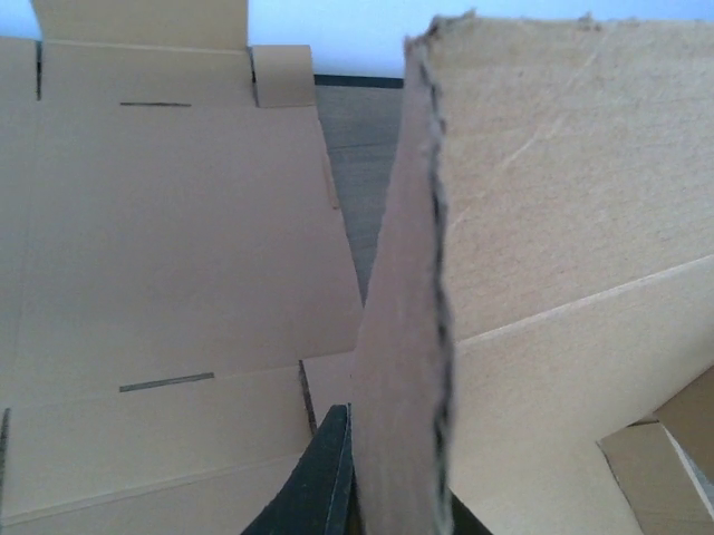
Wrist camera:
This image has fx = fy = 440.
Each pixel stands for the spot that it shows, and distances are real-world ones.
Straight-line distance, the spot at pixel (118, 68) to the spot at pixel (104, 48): 2.1cm.
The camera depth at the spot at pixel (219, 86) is 41.4cm.
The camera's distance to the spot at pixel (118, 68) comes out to 39.2cm.
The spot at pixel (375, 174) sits 42.6cm from the camera.
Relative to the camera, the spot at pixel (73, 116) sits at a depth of 36.6cm.
